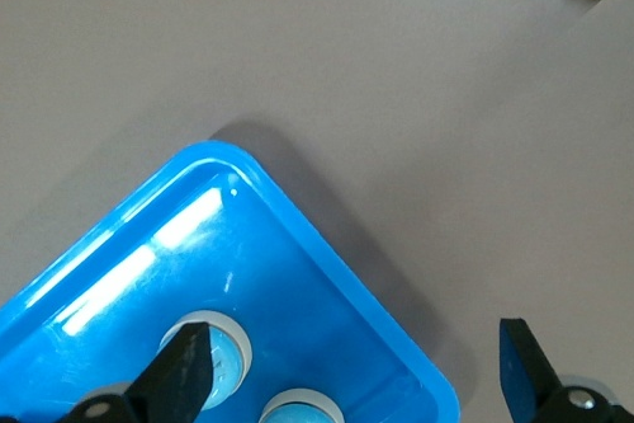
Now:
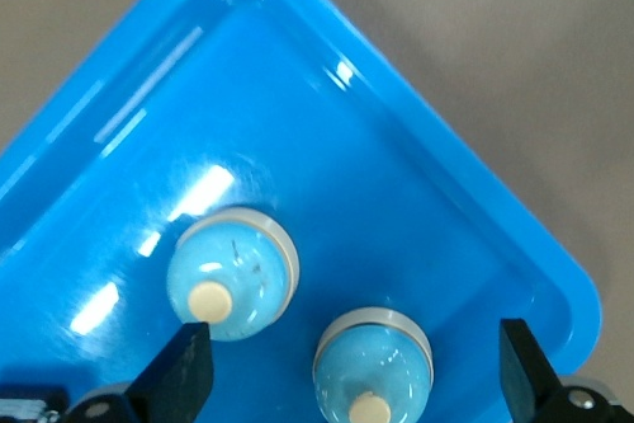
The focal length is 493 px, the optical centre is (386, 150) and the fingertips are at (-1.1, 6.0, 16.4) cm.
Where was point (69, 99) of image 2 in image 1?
[90, 242]
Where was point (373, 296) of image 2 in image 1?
[304, 381]
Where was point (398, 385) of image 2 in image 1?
out of view
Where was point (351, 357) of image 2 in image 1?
out of view
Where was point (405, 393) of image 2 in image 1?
out of view
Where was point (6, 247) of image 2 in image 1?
[19, 343]
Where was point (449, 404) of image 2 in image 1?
out of view
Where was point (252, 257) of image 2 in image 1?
[216, 353]
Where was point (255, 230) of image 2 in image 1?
[219, 332]
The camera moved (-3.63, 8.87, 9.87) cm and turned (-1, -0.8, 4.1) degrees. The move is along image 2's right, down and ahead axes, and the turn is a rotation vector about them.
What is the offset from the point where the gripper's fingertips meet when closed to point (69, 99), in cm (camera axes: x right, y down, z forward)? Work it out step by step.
In image 1: (90, 242)
Lens distortion: small
Corrected for the turn = (90, 242) rotated by (1, 0.8, -4.1) degrees = (107, 253)
Parallax in y = 253 - 99 = 154 px
Pixels from centre = 253 - 150 = 103 px
Depth = (focal length · move down - pixels from centre · move ahead) / parallax = (493 · 8.87 - 103 · 9.87) / 154 = (4372.91 - 1016.61) / 154 = 3356.3 / 154 = 21.8 cm
Right of the camera ≈ -14.2 cm
Down from the camera ≈ -2.3 cm
Offset = (right, down, depth) - fingertips = (-14.2, -2.3, 21.8) - (-1.1, 6.0, 16.4) = (-13.1, -8.3, 5.4) cm
Between the fingers? no
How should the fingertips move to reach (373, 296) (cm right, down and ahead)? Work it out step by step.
In image 1: (304, 381)
Lens distortion: small
Corrected for the turn = (304, 381) rotated by (1, 0.8, -4.1) degrees = (328, 375)
Parallax in y = 375 - 296 = 79 px
Pixels from centre = 375 - 150 = 225 px
Depth = (focal length · move down - pixels from centre · move ahead) / parallax = (493 · 8.87 - 225 · 9.87) / 79 = (4372.91 - 2220.75) / 79 = 2152.16 / 79 = 27.2 cm
Right of the camera = (x - centre x) · depth / focal length = (373 - 386) · 27.2 / 493 = -0.7 cm
Down from the camera = (y - centre y) · depth / focal length = (296 - 150) · 27.2 / 493 = 8.1 cm
Offset = (right, down, depth) - fingertips = (-0.7, 8.1, 27.2) - (-1.1, 6.0, 16.4) = (0.4, 2.1, 10.8) cm
Between the fingers? no
